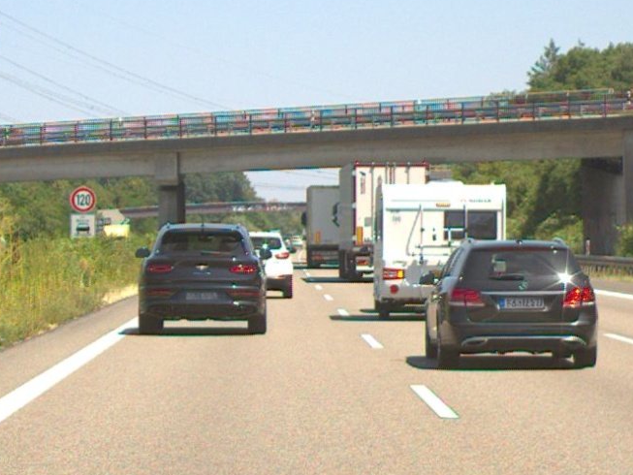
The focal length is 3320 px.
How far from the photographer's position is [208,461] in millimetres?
21990

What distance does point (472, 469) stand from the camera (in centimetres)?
2137

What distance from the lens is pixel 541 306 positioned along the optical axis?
3625cm

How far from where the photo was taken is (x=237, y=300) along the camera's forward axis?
49559 millimetres
